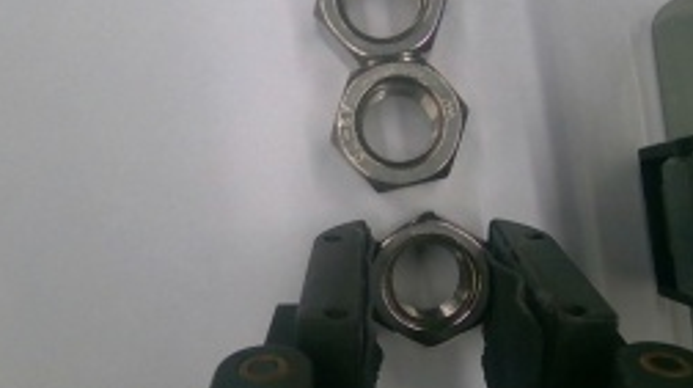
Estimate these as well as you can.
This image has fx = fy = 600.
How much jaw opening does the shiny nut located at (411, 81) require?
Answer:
About 2.2 cm.
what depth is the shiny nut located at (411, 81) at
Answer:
Looks like 9.8 cm.
